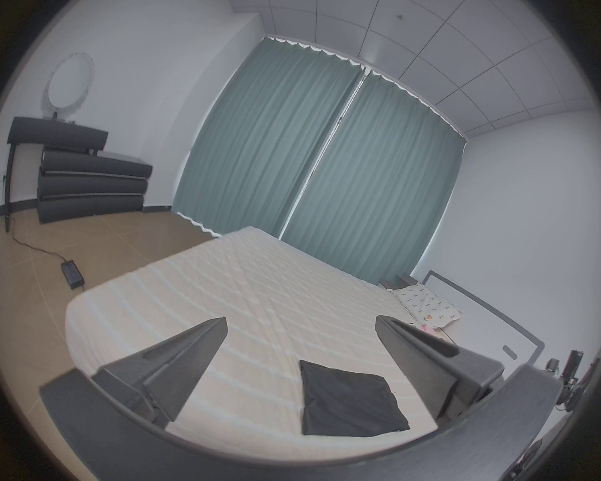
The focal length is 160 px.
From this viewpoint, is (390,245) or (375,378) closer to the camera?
(375,378)

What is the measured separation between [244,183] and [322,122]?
1142 mm

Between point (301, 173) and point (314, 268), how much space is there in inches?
42.21

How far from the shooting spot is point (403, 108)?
1489 mm

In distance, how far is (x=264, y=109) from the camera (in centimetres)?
158.0

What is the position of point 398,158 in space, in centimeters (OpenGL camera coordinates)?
(118.8, 99.2, -163.9)

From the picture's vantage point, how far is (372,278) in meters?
1.97

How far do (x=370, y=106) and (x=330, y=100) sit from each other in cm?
50.3

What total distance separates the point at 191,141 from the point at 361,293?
2.50 m

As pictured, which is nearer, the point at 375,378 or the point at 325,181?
the point at 375,378

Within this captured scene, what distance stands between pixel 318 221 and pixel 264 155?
983 mm

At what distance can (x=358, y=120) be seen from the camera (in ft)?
5.15

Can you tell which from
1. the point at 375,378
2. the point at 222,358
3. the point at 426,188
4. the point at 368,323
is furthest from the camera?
the point at 426,188

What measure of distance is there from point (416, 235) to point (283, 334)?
2.10 m

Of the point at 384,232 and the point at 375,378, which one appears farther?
the point at 384,232

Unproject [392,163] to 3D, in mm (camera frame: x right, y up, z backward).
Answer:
(1103, 918, -1659)

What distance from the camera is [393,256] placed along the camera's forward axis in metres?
1.90

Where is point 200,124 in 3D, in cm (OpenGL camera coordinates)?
(-123.8, 144.7, -155.1)

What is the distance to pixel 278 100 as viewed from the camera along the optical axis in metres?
1.55

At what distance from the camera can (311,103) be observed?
1549 millimetres

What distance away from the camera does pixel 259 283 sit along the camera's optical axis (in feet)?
2.29

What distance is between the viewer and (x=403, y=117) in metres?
1.52

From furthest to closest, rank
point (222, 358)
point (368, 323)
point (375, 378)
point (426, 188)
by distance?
point (426, 188)
point (368, 323)
point (375, 378)
point (222, 358)
